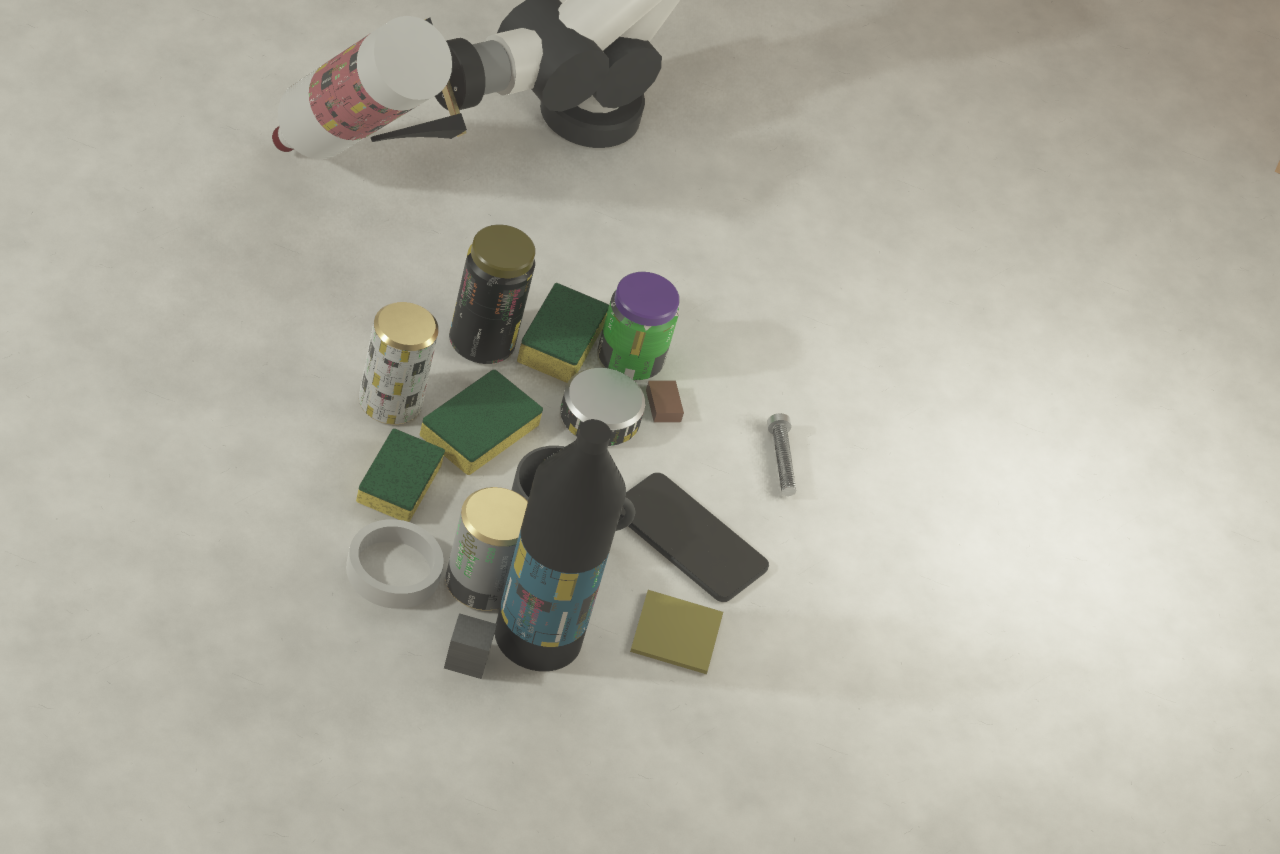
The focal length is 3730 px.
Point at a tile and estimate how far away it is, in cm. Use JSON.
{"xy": [677, 631], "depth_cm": 371.2}
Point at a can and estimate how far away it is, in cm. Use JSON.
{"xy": [603, 402], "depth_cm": 385.5}
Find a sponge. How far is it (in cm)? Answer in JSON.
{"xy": [400, 475], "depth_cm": 375.0}
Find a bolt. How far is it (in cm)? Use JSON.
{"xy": [783, 451], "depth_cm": 388.0}
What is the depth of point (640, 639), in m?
3.696
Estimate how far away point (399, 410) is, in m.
3.806
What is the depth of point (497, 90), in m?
3.993
